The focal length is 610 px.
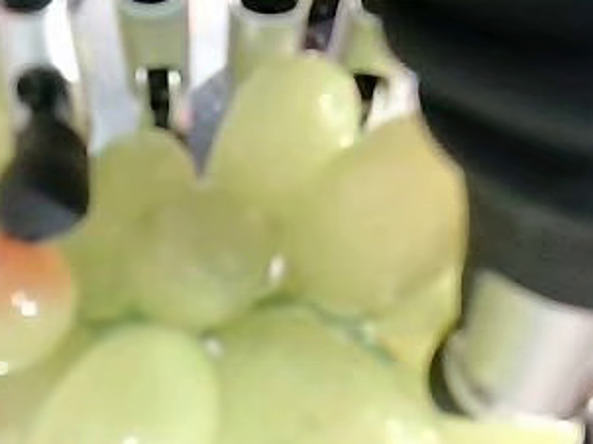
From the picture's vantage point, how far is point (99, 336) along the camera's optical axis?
3.86 inches

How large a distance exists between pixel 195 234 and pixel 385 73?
0.169 feet

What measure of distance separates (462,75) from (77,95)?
0.215 feet

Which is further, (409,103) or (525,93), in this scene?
(409,103)

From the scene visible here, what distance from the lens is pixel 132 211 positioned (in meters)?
0.10

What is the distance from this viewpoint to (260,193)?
0.11 meters

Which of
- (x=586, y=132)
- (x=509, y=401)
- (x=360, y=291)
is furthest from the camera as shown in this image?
(x=360, y=291)

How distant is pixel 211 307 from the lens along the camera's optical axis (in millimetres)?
100

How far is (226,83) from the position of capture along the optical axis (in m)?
0.13

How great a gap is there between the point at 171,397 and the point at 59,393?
0.72 inches

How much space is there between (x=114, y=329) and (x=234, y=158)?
3.7 centimetres

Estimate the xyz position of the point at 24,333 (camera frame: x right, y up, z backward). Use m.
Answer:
(-0.040, -0.016, -0.086)

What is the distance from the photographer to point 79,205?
8.2 cm

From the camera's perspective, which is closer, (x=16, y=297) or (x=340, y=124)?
(x=16, y=297)

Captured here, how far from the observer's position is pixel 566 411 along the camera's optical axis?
8.1 centimetres

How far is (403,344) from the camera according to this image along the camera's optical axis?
10.8cm

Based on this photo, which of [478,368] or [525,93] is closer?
[525,93]

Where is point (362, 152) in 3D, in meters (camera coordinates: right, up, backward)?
(0.011, 0.012, -0.109)

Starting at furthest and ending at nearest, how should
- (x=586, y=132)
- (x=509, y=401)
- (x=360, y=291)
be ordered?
(x=360, y=291) → (x=509, y=401) → (x=586, y=132)

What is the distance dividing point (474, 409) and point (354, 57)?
0.07 meters

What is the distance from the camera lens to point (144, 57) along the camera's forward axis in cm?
13.8

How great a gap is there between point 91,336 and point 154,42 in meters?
0.07

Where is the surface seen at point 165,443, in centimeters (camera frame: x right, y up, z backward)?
(-2.0, -3.3, -8.8)
